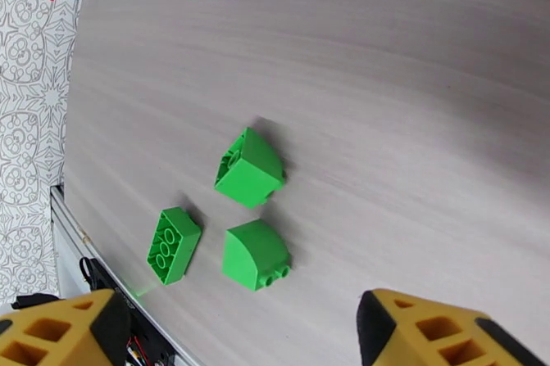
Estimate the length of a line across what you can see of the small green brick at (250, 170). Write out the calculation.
True span ~ 4.0 cm
Edges: (226, 195), (272, 149)
Span in pixels = sqrt((272 - 226)**2 + (195 - 149)**2) = 65 px
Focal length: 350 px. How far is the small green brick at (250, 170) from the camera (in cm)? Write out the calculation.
Distance from the camera = focal length * true span / span in pixels = 350 * 4.0 / 65 = 21.5 cm
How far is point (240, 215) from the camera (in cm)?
23.8
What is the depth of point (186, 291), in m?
0.292
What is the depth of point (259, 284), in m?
0.193
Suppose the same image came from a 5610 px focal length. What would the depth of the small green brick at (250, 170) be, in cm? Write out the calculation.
Distance from the camera = focal length * true span / span in pixels = 5610 * 4.0 / 65 = 345.2 cm
